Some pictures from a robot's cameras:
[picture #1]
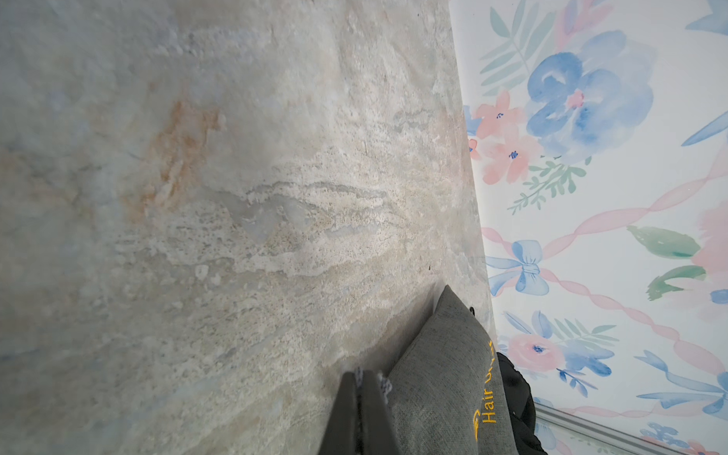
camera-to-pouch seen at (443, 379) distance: 20.4 cm
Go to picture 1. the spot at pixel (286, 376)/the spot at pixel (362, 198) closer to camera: the spot at pixel (286, 376)
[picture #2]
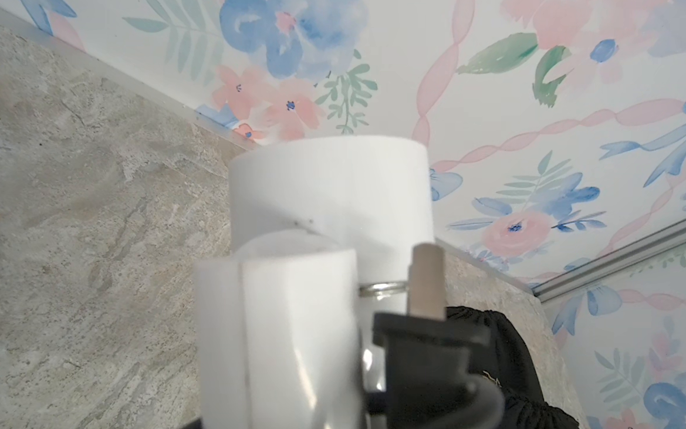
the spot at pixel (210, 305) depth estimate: 7.1 cm
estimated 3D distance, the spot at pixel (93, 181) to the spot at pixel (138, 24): 17.3 cm
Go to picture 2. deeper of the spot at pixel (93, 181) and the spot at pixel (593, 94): the spot at pixel (593, 94)
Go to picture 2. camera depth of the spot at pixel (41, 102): 32.6 cm
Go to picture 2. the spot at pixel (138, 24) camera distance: 39.4 cm
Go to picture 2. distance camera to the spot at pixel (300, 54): 44.7 cm
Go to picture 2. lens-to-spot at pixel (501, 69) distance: 50.3 cm
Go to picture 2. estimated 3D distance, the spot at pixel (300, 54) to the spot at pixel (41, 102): 26.1 cm
